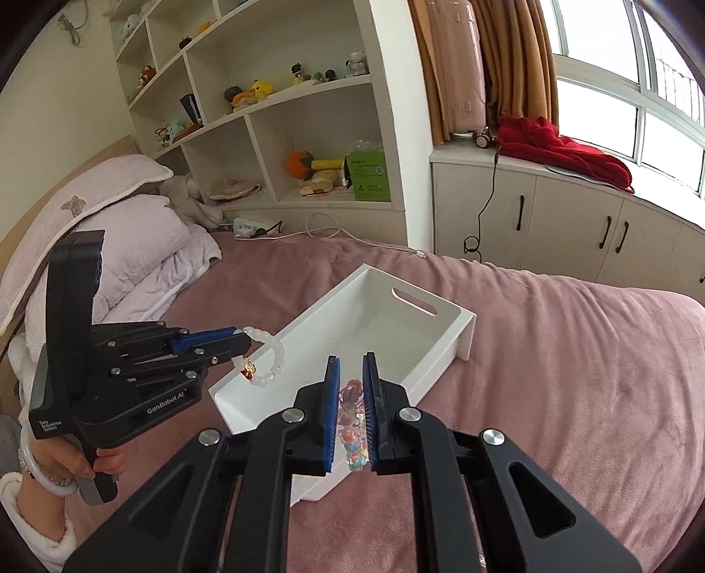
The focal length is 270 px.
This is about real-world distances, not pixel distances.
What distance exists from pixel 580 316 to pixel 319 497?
18.69 inches

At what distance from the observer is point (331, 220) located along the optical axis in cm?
70.3

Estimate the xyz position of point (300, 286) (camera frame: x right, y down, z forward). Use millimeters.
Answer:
(-107, -14, 544)

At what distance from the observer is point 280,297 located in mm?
533

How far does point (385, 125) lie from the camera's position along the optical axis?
465mm

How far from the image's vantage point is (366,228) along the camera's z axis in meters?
0.67

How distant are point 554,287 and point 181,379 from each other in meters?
0.55

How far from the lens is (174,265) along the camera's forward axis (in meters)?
0.61

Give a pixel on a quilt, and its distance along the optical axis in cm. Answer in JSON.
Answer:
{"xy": [231, 283], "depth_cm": 60.4}

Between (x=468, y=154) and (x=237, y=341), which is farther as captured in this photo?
(x=468, y=154)

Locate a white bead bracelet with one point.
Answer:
(268, 357)

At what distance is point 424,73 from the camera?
63.3 cm

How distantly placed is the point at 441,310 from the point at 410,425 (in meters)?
0.28

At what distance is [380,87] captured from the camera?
40.7 centimetres

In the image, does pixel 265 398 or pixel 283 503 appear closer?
pixel 283 503

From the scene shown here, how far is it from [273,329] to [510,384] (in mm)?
399

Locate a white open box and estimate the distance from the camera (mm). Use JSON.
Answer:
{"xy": [463, 326], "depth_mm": 286}

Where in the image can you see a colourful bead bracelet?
(352,423)

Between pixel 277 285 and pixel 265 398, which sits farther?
pixel 277 285

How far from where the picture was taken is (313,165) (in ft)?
2.26

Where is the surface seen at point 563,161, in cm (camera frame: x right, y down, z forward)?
(67.9, -42.3, 59.3)
